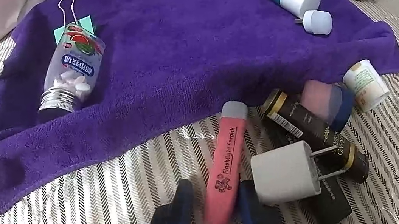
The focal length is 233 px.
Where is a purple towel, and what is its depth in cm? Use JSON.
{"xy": [180, 47], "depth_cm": 18.1}
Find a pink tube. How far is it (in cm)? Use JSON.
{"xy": [225, 167], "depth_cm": 12.2}
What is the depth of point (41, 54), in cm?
17.2
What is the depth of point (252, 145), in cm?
14.1
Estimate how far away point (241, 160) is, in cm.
13.7
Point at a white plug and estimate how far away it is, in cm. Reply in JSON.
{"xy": [285, 176], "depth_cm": 10.3}
